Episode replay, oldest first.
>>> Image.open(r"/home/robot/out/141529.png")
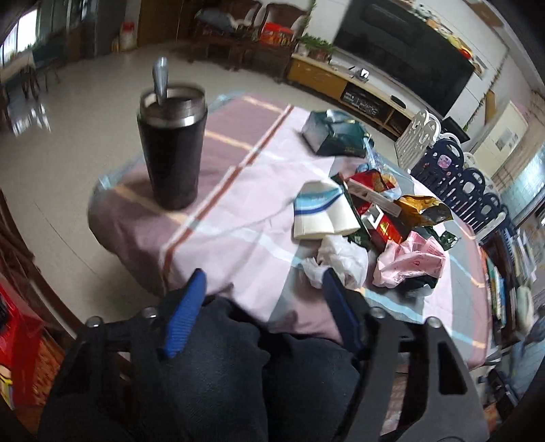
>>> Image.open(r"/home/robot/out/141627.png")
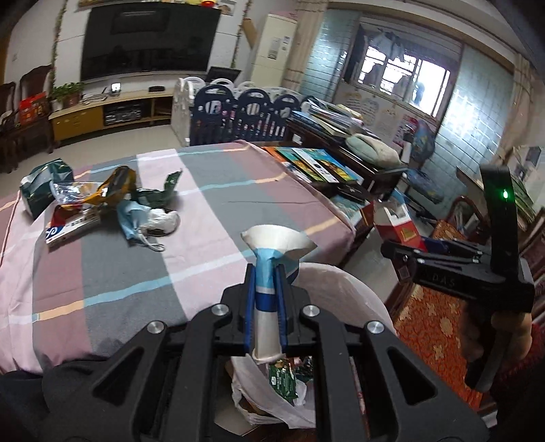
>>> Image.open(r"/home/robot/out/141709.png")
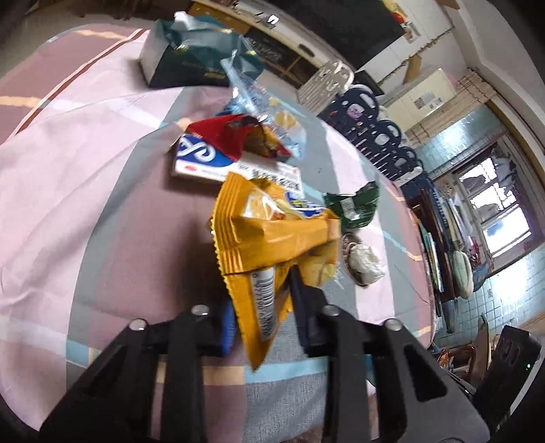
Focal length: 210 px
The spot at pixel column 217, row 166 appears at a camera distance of 6.5 in.
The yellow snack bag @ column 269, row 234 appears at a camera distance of 3.5 in.
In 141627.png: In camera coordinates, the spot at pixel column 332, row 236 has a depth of 17.8 in.
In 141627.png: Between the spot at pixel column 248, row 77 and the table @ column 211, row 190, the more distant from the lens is the spot at pixel column 248, row 77.
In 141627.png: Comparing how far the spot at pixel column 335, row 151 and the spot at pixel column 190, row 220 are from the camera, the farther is the spot at pixel column 335, row 151.
